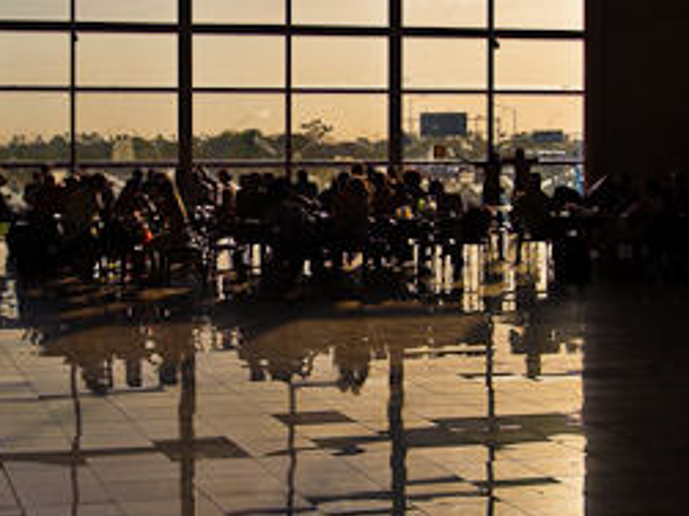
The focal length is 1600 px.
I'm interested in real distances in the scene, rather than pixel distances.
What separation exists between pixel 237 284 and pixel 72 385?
6.99 metres

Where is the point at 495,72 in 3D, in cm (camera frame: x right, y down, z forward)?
(248, -305, 2614)

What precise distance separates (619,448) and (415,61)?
19272 mm

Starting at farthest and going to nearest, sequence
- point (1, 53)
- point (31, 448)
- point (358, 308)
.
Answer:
point (1, 53) → point (358, 308) → point (31, 448)

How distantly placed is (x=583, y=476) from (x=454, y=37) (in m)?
20.0

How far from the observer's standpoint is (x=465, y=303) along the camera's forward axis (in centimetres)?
1402

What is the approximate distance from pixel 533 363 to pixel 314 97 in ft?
52.7

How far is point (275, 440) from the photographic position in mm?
7220

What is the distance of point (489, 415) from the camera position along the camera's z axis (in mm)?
7868

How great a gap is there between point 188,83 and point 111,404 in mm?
17062

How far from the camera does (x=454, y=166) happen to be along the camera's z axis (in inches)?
1026

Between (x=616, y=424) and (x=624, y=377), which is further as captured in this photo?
(x=624, y=377)

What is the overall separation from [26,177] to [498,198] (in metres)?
7.22

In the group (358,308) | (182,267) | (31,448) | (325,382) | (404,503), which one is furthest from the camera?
(182,267)

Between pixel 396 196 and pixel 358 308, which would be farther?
pixel 396 196

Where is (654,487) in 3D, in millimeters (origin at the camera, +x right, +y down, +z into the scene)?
(1195, 882, 6180)

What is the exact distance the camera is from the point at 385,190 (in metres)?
18.5

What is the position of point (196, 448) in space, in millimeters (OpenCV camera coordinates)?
(-647, 831, 7030)

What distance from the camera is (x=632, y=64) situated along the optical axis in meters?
26.4

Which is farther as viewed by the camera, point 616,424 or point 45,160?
point 45,160

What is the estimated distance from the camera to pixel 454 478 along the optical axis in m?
6.33

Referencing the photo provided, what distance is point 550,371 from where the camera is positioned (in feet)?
31.0

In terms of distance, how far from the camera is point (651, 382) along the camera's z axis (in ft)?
29.5
